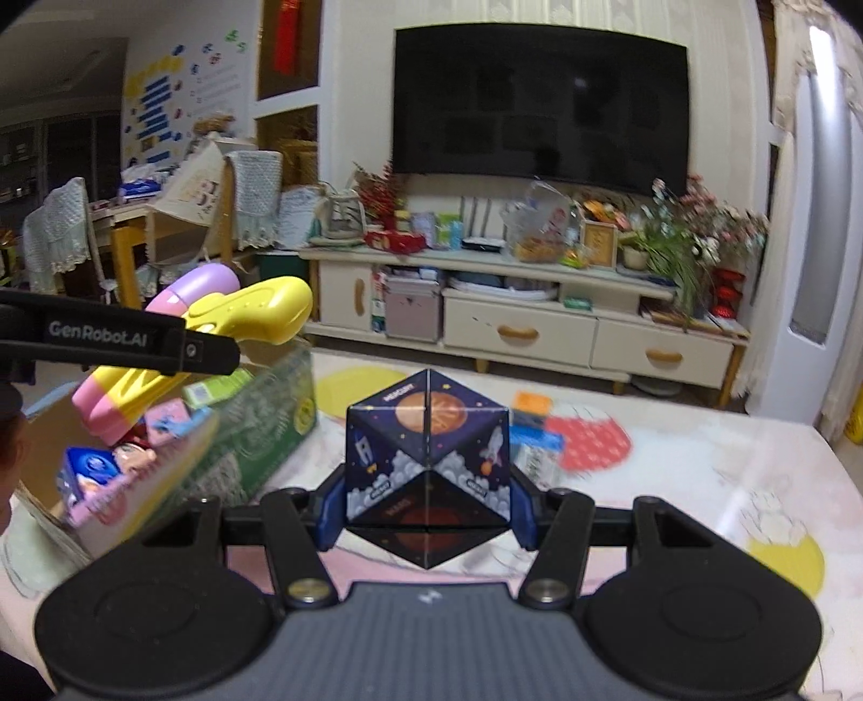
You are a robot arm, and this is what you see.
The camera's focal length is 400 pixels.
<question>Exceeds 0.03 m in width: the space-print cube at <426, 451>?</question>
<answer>yep</answer>
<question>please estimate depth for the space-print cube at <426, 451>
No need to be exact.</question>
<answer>about 11 cm</answer>
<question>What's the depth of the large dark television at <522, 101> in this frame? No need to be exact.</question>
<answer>about 119 cm</answer>
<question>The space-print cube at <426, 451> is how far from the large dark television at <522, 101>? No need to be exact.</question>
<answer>about 154 cm</answer>
